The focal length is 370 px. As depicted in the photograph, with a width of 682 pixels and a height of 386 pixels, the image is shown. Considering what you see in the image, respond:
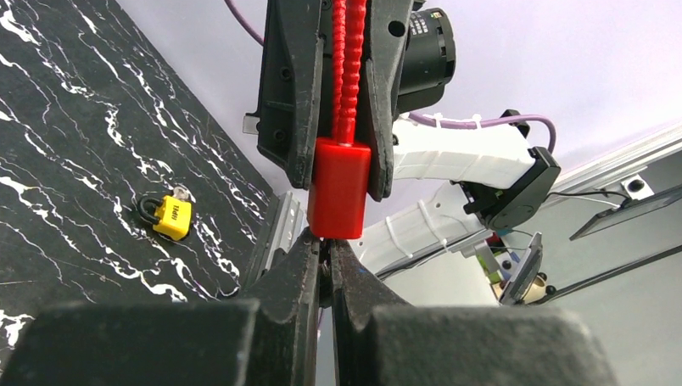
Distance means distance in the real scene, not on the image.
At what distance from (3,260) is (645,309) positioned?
3.129m

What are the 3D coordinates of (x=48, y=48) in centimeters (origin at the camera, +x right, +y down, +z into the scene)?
(-35.2, -17.4, 42.6)

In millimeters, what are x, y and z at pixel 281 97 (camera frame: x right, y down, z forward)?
(-28, -44, 170)

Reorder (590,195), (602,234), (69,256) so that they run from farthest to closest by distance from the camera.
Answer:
(602,234) > (590,195) > (69,256)

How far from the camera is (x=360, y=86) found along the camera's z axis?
0.143 metres

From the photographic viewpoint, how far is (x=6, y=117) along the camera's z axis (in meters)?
0.343

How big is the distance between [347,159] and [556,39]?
2.332 feet

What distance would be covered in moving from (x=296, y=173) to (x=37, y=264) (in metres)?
0.322

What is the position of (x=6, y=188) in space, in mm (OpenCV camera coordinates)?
(-298, -4, 313)

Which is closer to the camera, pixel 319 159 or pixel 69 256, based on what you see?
pixel 319 159

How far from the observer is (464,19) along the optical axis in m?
0.643

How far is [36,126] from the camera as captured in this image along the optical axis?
366mm

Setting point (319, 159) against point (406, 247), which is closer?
point (319, 159)

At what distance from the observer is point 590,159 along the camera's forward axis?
77.0cm

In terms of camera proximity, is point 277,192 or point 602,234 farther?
point 602,234

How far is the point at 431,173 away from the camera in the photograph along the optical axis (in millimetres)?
392

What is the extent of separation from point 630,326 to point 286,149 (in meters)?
2.996

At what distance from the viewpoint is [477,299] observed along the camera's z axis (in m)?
2.812

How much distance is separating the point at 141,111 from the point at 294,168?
0.503 meters

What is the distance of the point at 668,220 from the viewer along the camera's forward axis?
8.785 feet

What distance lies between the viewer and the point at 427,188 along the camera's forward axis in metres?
0.833

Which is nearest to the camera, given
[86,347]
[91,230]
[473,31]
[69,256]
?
[86,347]

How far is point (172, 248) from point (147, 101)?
24.3 cm
